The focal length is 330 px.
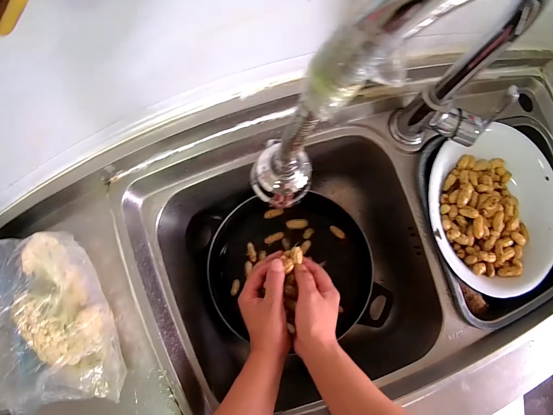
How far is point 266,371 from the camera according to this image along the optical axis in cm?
35.6

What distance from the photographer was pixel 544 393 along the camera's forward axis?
981 millimetres

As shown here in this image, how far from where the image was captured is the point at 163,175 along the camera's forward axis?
1.384 feet

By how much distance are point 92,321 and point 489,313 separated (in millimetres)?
579

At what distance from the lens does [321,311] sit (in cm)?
37.7

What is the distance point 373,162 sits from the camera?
0.47 m

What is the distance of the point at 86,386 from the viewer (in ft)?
0.92

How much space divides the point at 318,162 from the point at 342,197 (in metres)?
0.08

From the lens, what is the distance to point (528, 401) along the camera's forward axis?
3.206 ft

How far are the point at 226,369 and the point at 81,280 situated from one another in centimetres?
27.2

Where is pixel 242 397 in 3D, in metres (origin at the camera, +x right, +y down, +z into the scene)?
(-0.043, 0.216, 0.329)

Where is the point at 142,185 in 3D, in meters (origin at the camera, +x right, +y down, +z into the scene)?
(-0.180, -0.033, 0.417)

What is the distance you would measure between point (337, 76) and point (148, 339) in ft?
1.29

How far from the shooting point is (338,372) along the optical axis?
336mm

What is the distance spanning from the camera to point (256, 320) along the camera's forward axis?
1.272 feet

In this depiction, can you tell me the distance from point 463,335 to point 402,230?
18.6 centimetres

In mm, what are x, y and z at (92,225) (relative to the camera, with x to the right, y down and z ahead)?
(-266, 19, 419)
